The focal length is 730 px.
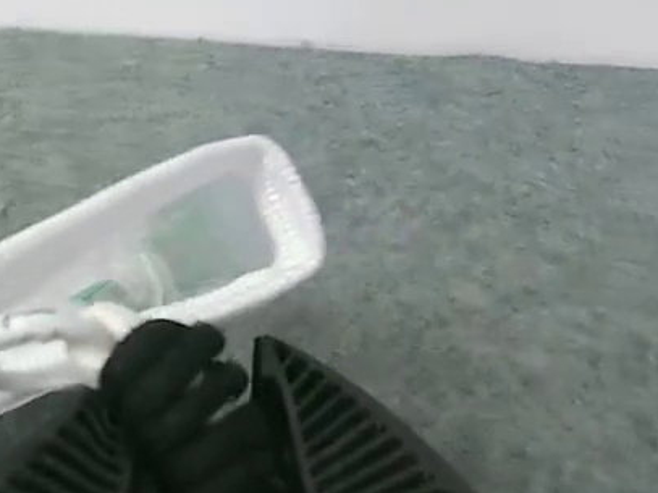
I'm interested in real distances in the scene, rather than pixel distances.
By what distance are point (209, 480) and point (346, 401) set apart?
0.024 metres

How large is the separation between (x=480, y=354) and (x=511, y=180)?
11.0 centimetres

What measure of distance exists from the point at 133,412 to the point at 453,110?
1.100 ft

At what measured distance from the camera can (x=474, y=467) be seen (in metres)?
0.273

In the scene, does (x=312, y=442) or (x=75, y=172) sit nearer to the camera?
(x=312, y=442)

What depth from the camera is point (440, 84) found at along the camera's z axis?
43.3 cm

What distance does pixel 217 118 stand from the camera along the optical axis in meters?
0.405

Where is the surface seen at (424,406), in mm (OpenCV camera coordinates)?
(37, 61, 288)

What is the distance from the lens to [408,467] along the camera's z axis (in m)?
0.096

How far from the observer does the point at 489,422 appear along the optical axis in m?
0.285

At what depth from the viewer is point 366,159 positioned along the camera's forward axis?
385mm

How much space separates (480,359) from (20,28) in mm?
355

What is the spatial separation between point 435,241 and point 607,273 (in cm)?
7.6

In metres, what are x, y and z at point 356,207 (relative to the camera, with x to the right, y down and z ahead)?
(0.014, -0.019, 0.359)

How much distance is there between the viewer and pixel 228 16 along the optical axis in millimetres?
456

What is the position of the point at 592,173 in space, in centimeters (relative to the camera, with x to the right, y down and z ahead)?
(13.4, -3.8, 38.0)

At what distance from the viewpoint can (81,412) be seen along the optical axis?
0.357ft

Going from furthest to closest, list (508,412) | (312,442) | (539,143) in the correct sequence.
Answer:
1. (539,143)
2. (508,412)
3. (312,442)

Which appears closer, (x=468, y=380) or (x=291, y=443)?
(x=291, y=443)

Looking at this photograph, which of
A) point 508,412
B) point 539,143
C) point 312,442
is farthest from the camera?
point 539,143

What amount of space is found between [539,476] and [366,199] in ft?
0.493

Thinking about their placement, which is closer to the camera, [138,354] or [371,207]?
[138,354]

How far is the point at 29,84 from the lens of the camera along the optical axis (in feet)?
1.378
